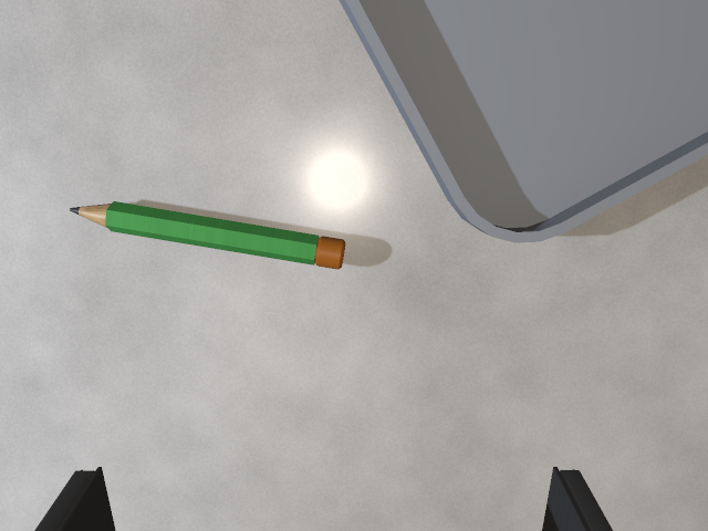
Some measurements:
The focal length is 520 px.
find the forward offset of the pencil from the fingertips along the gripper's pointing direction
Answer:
around 10.0 centimeters
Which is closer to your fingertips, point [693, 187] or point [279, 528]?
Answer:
point [279, 528]
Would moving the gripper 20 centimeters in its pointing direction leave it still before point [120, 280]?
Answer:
no
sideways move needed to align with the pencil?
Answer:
4.1 centimeters left
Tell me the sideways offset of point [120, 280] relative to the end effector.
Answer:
8.0 centimeters left
